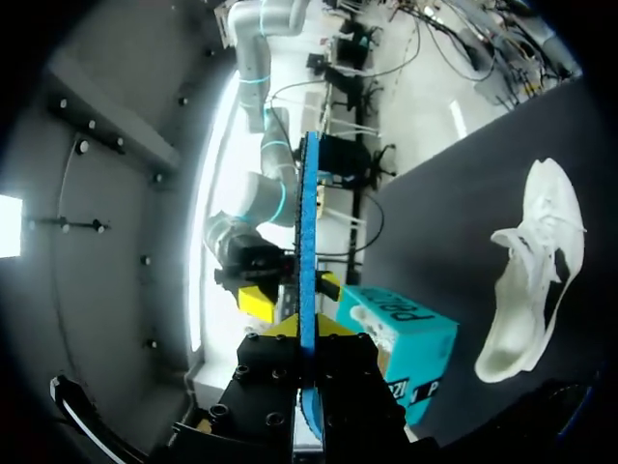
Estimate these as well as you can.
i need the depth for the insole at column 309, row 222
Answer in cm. 9.3
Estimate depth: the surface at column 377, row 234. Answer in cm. 79.1
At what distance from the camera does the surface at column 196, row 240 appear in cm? 266.4
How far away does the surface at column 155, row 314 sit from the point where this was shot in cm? 250.3
